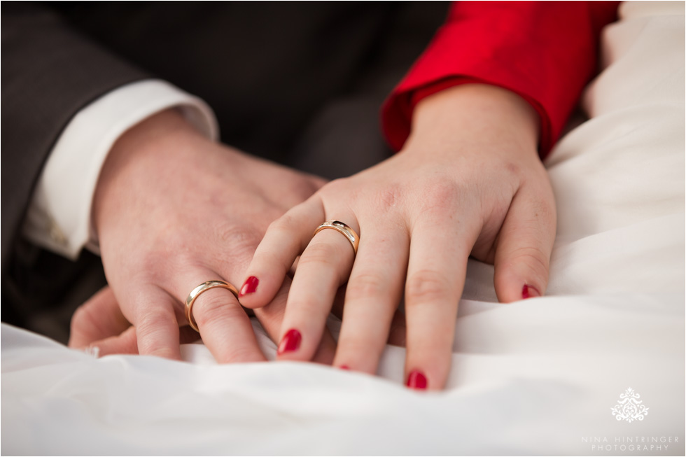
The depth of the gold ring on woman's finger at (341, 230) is 9.6 in.
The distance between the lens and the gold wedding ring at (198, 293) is 9.8 in.
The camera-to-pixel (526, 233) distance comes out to 9.4 in.
